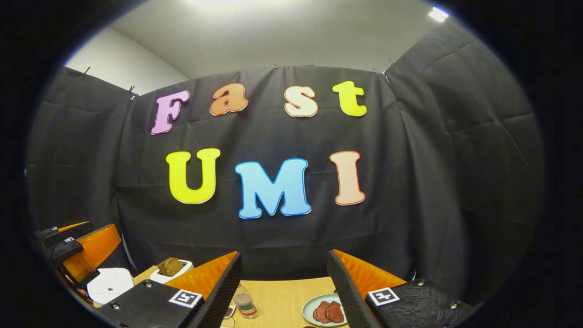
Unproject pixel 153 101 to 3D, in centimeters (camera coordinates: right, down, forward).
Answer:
(-89.5, -49.9, 82.7)

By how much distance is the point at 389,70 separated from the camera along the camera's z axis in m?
1.02

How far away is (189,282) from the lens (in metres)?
0.07

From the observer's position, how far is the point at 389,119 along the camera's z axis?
93.3cm

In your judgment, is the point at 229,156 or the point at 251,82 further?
the point at 251,82

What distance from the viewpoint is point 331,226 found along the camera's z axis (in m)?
0.78

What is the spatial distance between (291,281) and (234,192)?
53.8 centimetres

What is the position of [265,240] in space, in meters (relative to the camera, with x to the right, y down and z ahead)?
(-0.119, 0.402, 0.750)

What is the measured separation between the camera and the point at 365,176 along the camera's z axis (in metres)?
0.85

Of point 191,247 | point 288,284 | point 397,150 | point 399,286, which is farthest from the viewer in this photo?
point 397,150

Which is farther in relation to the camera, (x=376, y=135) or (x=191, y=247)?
(x=376, y=135)

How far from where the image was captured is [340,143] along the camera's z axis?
892mm

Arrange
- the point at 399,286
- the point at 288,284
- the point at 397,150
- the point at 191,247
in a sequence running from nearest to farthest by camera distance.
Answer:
the point at 399,286, the point at 288,284, the point at 191,247, the point at 397,150

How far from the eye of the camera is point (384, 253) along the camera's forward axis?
2.373 feet

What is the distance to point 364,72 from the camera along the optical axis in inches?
42.13

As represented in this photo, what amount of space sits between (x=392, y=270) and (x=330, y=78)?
135.2cm

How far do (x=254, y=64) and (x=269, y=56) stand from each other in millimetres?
271

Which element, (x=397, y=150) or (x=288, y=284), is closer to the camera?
(x=288, y=284)

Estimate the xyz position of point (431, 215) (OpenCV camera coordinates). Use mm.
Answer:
(678, 258, 617)

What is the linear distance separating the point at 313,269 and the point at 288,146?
2.320 feet

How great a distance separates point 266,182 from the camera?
81.9 cm

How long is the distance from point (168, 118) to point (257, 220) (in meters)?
0.85

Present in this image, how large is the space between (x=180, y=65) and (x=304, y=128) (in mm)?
2377
